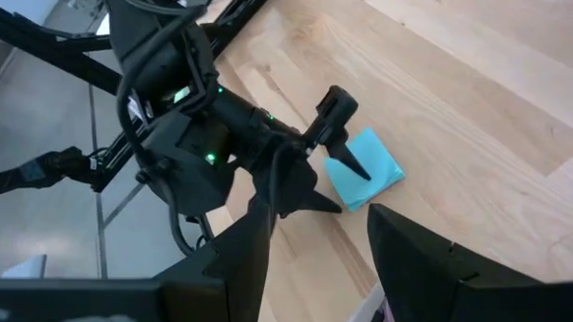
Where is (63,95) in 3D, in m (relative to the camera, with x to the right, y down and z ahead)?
(-2.874, -0.843, 3.945)

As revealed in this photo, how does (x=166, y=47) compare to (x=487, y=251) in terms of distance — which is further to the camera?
(x=487, y=251)

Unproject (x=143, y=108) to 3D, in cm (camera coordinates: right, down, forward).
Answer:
(-12.9, -4.7, 27.9)

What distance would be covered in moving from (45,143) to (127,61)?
444.0 cm

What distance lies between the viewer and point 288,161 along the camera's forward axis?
27.4cm

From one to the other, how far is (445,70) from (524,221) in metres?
0.19

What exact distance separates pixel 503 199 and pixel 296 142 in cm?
20.6

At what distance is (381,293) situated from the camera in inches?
12.15

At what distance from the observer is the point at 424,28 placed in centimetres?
39.9

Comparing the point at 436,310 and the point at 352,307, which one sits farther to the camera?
the point at 352,307

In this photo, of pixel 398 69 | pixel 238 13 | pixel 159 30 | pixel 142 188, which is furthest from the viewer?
pixel 142 188

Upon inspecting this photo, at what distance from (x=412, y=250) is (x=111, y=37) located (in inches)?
11.66

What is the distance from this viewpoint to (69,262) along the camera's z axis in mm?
2470

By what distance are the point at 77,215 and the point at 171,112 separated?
3.01 m

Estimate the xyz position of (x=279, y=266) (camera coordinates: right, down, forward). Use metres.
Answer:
(-0.009, 0.140, 0.406)

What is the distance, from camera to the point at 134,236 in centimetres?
207.9

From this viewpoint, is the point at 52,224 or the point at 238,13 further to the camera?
the point at 52,224

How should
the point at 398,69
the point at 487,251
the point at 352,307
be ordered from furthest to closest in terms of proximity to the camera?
the point at 398,69, the point at 352,307, the point at 487,251

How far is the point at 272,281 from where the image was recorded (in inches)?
15.95

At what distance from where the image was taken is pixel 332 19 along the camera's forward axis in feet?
1.64

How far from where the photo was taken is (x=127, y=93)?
0.810 feet

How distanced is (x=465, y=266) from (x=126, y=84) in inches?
10.24

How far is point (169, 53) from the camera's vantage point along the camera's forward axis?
0.25 metres
